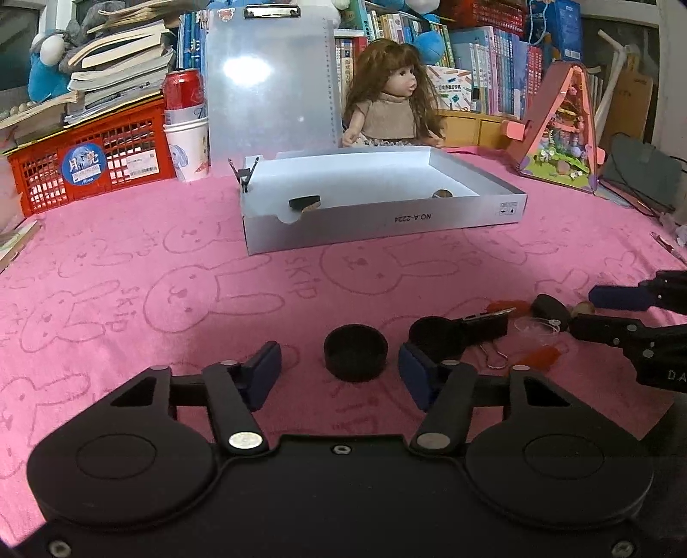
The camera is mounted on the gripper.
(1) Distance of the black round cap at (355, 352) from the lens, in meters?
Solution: 0.161 m.
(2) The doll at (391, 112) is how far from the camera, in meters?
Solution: 0.496 m.
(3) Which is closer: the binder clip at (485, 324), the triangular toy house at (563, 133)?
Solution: The binder clip.
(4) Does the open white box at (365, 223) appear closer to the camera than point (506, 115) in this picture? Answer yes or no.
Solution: Yes.
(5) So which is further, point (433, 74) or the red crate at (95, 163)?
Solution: Point (433, 74).
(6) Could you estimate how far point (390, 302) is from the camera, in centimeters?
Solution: 21.0 cm.
